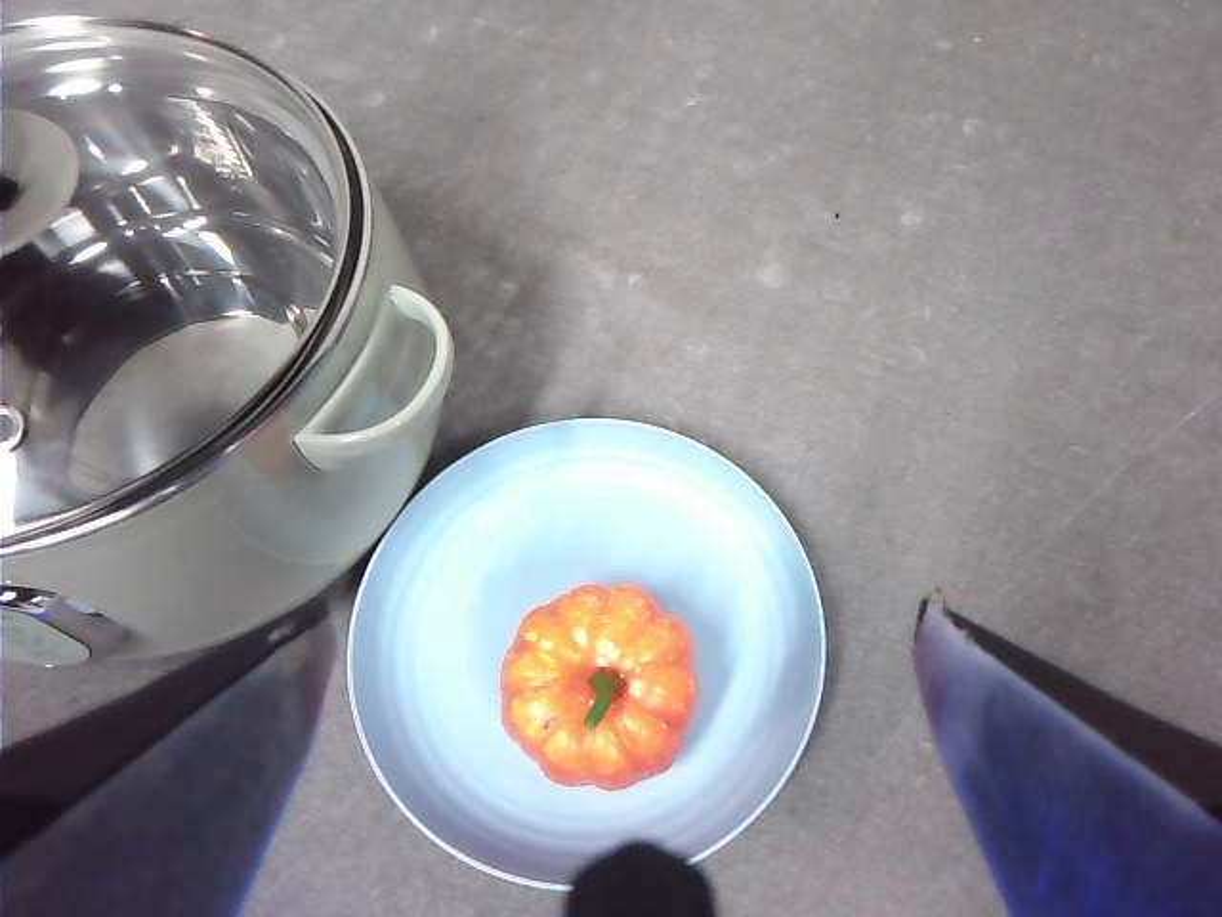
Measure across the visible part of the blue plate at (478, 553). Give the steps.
Physical size ≈ 18.2 cm
Edge pixels: (538, 427), (626, 840)
Size in pixels = √((626 - 538)² + (840 - 427)²) = 422 px
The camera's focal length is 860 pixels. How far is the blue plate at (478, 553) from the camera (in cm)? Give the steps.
Distance = focal length × physical size / size in pixels = 860 × 18.2 / 422 = 37.1 cm
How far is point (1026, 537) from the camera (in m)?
0.399
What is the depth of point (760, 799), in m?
0.332
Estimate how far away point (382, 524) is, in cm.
37.5
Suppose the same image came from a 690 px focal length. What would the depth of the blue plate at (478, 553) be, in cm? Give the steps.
Distance = focal length × physical size / size in pixels = 690 × 18.2 / 422 = 29.8 cm
